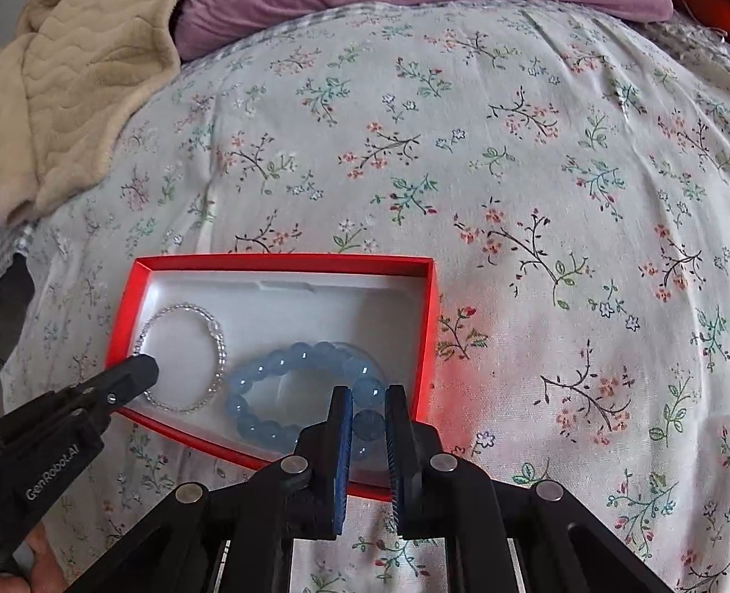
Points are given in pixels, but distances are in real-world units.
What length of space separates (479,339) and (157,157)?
0.349 m

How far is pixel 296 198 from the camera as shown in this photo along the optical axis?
0.791ft

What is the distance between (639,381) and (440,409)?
10.9 cm

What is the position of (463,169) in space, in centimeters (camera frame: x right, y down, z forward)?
(6.5, -8.5, 21.3)

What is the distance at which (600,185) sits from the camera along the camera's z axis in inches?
7.09

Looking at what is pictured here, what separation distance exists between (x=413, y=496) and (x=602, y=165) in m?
0.236

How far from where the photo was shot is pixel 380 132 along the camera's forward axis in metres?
0.240

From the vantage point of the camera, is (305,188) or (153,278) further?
(305,188)

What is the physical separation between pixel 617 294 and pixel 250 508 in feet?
0.647

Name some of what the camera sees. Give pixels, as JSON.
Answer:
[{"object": "blue bead bracelet", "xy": [290, 356]}, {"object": "beige blanket", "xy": [78, 64]}]

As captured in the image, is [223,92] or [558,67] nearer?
[558,67]

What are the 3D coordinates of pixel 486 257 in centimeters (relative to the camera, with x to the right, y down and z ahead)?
(6.9, -2.3, 18.6)

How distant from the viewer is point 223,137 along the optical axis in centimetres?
27.1

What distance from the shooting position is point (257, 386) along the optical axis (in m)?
0.145

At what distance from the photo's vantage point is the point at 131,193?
313mm

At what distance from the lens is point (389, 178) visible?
225 mm

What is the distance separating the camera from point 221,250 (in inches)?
9.39

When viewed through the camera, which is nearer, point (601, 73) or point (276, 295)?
point (276, 295)
